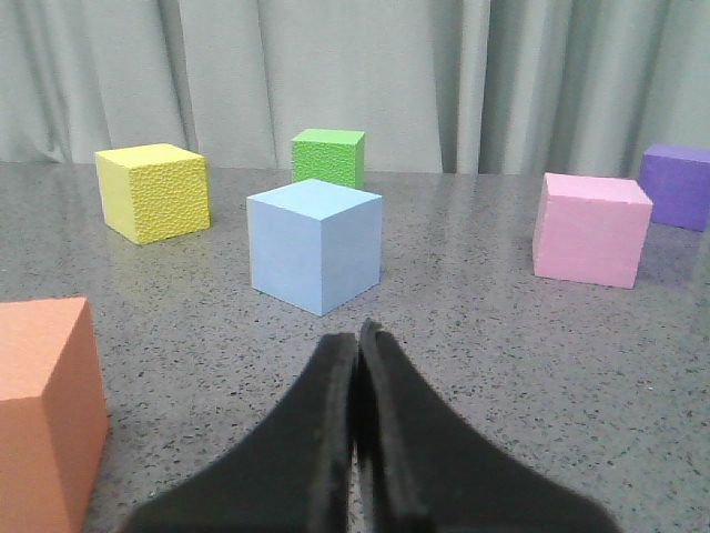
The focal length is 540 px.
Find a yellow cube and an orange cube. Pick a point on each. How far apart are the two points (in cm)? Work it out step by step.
Yellow cube: pixel (153, 192), depth ≈ 40.5 cm
Orange cube: pixel (43, 405), depth ≈ 15.5 cm
Difference across the image ≈ 10.3 cm
Depth difference = 40.5 - 15.5 = 25.0 cm
Total distance = √(difference across the image² + depth difference²) = √(10.3² + 25.0²) = 27.0 cm
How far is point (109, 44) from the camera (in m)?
0.581
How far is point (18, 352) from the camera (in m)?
0.170
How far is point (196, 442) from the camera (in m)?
0.222
